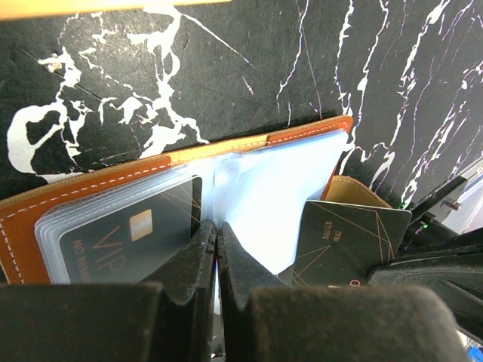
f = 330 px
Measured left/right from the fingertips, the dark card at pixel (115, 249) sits 3.3 cm to the left.
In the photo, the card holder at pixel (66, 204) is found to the left of the gripper.
